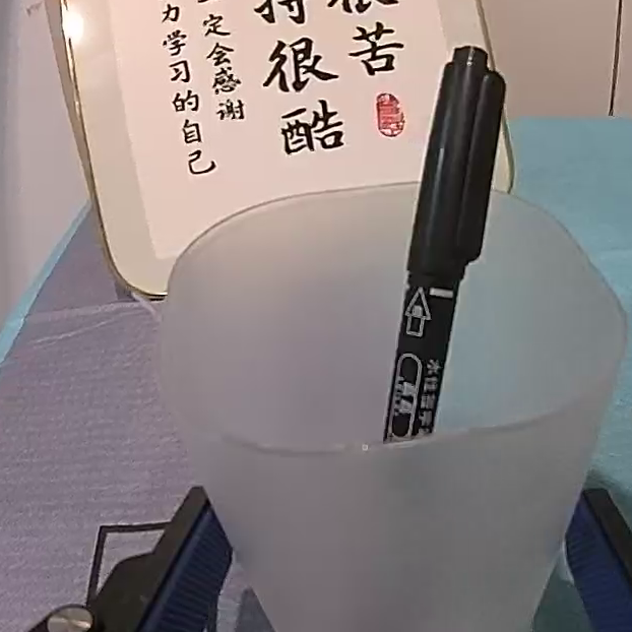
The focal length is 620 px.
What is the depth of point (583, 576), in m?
0.106
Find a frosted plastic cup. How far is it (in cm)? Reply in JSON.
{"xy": [394, 564], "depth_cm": 8.7}
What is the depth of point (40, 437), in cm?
19.5
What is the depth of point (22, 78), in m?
0.488
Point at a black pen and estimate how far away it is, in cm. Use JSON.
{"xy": [456, 179], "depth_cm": 10.5}
